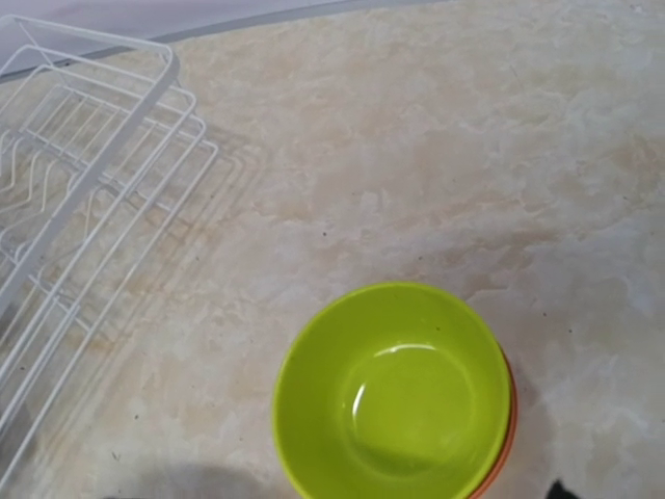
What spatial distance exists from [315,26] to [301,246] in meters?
0.226

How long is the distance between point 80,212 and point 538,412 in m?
0.411

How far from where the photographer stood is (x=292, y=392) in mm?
257

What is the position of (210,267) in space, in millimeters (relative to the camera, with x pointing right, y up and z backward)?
(-86, -13, -385)

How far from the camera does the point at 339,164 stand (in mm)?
387

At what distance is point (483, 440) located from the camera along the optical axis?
226 millimetres

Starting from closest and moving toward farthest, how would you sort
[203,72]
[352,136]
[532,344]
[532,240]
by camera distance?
[532,344] → [532,240] → [352,136] → [203,72]

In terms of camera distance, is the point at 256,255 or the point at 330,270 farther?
the point at 256,255

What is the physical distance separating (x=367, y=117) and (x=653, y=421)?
282mm

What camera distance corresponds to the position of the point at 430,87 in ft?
1.282

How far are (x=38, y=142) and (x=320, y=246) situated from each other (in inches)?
14.96

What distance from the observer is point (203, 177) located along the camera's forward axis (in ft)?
1.402

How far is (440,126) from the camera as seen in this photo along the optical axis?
14.68 inches

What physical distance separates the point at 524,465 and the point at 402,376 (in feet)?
0.272

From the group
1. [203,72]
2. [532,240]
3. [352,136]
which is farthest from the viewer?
[203,72]

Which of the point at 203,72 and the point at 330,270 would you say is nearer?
the point at 330,270

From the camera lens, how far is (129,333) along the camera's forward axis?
384 millimetres

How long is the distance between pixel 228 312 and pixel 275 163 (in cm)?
12.2

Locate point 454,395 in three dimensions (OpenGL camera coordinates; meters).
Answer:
(0.064, -0.073, -0.257)

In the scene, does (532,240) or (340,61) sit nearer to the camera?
(532,240)

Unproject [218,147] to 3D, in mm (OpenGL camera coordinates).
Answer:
(-91, 86, -436)

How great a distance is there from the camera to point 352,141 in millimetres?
392

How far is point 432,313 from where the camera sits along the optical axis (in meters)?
0.255
